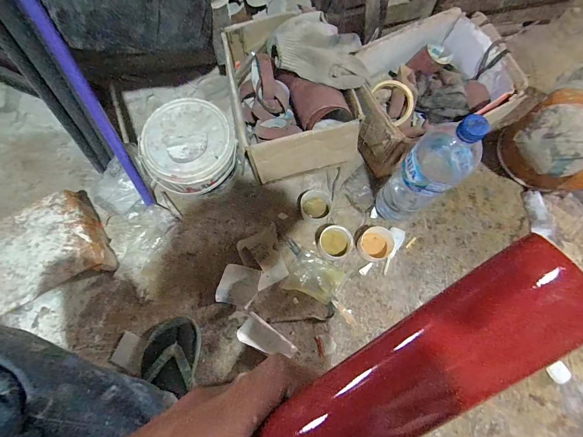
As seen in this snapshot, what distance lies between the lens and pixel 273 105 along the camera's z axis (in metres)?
0.579

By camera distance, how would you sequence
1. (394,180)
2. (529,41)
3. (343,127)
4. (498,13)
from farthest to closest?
(529,41) > (498,13) > (394,180) > (343,127)

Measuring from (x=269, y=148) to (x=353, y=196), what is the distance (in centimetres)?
23.8

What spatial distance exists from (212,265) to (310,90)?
0.408 meters

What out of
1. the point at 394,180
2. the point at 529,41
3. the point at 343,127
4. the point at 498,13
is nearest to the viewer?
the point at 343,127

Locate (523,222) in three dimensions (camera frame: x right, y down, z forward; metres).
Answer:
(0.514, 0.009, 0.659)

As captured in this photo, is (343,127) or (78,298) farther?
(78,298)

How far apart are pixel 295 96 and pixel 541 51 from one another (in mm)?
757

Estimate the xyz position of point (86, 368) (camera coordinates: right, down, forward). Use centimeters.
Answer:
(-24.0, 17.6, 34.2)

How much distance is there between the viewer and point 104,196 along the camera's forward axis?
2.060 ft

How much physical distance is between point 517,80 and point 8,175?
3.660ft

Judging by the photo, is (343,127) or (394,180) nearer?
(343,127)

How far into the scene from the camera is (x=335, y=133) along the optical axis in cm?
53.0

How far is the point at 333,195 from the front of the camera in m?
0.667

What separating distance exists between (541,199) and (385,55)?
465 millimetres

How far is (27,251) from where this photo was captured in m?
0.541

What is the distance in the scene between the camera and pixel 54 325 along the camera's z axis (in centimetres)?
59.8

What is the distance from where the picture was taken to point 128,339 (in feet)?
1.932

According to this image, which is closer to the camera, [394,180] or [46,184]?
[394,180]

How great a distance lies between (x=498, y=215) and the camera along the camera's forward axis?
66.6 centimetres

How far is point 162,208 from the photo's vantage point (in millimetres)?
619

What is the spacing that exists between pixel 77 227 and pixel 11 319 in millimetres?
237

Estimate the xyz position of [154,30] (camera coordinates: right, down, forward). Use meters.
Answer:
(-0.223, -0.306, 0.471)
